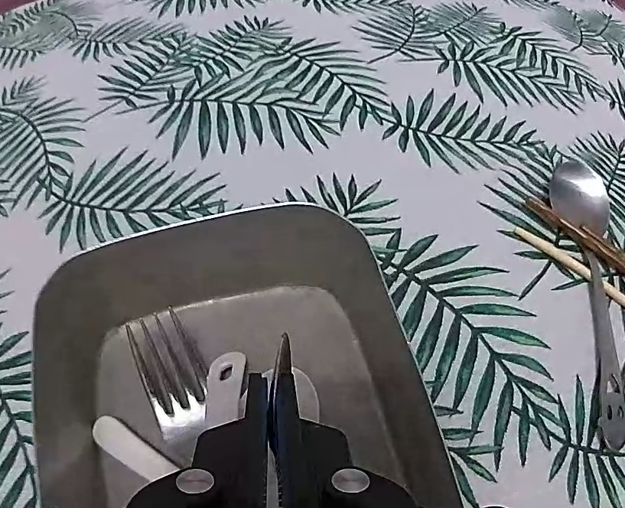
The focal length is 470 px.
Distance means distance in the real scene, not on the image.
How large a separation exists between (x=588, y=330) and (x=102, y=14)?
1.596 ft

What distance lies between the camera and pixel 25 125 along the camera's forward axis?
294mm

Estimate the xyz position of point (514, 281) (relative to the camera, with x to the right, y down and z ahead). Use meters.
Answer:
(0.102, 0.013, 0.221)

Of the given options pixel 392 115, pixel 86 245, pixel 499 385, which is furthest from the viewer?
pixel 392 115

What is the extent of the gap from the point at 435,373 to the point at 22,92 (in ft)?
1.220

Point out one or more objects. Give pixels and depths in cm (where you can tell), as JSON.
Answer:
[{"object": "leaf-printed cloth", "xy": [272, 95], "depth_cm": 29.9}, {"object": "metal tray", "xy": [196, 240], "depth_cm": 17.5}, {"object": "knife", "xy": [284, 359]}, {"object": "fork", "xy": [166, 363], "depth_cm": 19.0}]

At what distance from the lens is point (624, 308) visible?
0.212m

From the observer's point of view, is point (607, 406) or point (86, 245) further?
point (86, 245)

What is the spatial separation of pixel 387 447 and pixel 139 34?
38.1 cm

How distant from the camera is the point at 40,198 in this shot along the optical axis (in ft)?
0.821

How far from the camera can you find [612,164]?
276 millimetres

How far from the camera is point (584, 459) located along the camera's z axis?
168 mm

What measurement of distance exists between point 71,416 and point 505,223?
22.9cm

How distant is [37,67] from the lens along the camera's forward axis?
0.345 metres

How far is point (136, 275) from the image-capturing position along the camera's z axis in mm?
177

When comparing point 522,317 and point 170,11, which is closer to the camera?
point 522,317

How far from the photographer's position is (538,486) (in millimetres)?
163

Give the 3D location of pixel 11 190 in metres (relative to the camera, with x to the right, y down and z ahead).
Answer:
(-0.191, -0.043, 0.255)
